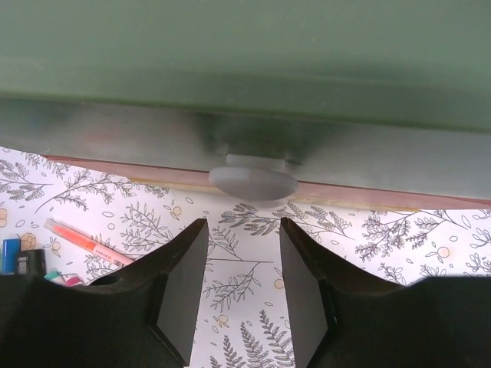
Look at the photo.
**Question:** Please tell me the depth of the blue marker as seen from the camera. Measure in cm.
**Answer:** 26.9cm

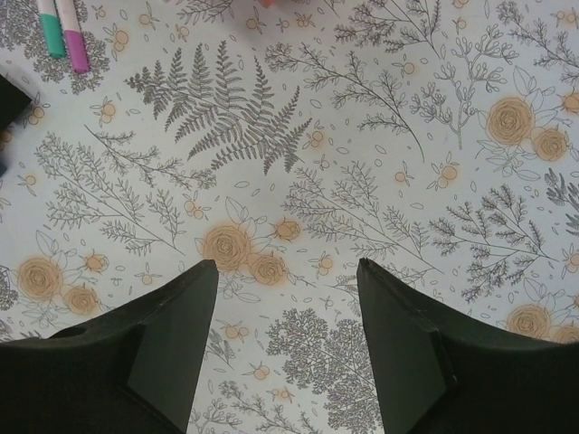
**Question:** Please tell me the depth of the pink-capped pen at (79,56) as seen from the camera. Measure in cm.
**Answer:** 28.6cm

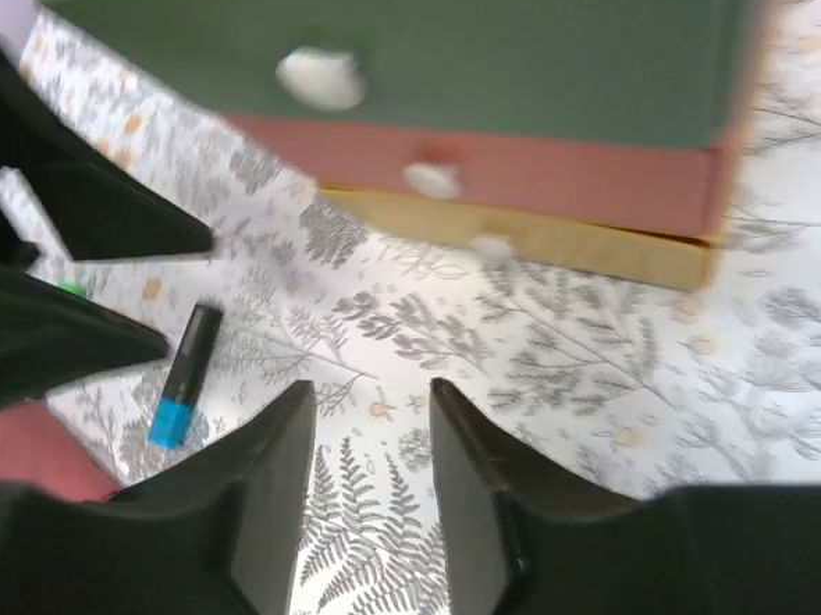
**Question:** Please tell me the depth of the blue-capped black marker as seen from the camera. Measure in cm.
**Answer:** 38.8cm

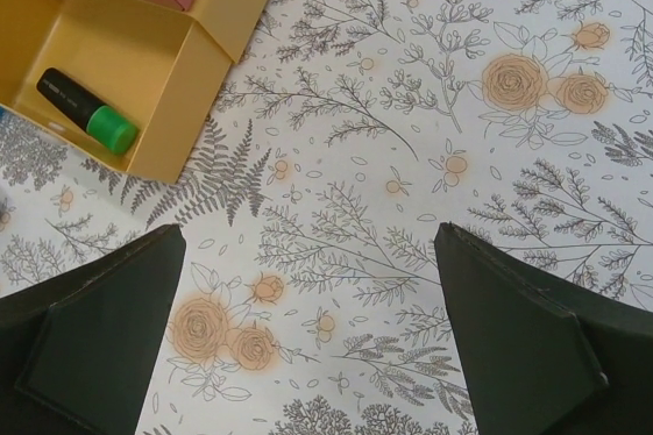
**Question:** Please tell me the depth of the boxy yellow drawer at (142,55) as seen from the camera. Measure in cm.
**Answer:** 36.7cm

